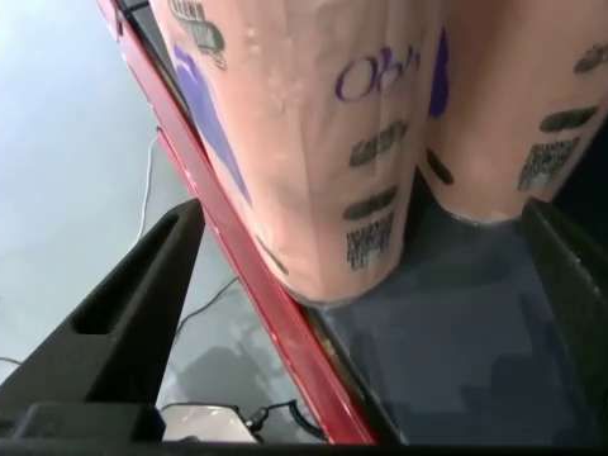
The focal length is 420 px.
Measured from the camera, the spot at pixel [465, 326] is 9 inches away.
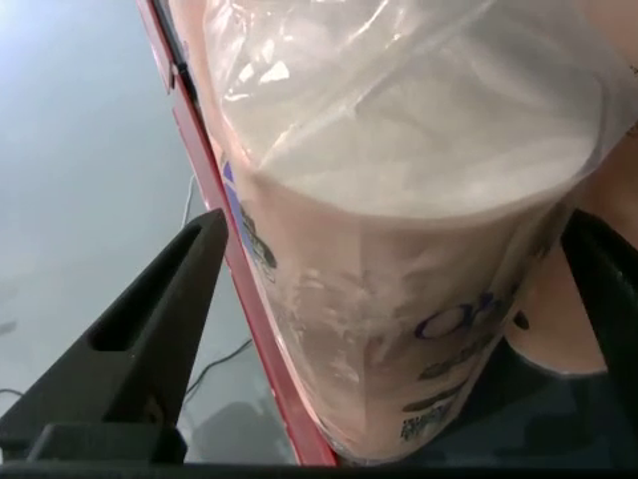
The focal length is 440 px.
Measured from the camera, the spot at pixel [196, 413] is 46 inches away.
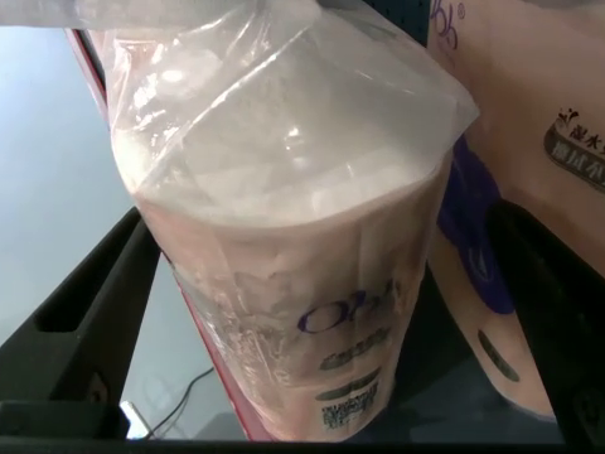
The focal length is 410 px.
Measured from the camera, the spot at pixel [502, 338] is 7 inches away.
